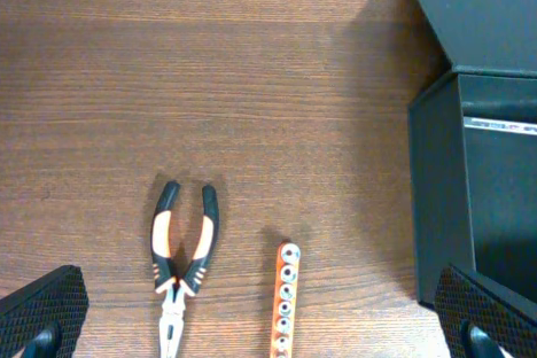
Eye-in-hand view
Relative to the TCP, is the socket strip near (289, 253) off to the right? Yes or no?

Yes.

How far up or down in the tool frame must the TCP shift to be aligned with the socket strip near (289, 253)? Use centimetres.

down by 13.9

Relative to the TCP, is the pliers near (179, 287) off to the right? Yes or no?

No.

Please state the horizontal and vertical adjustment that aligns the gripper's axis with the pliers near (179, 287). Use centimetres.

left by 6.8 / down by 16.0

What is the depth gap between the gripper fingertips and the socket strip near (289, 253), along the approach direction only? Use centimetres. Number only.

17.0

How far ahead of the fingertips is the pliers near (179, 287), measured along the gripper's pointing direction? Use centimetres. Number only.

15.2

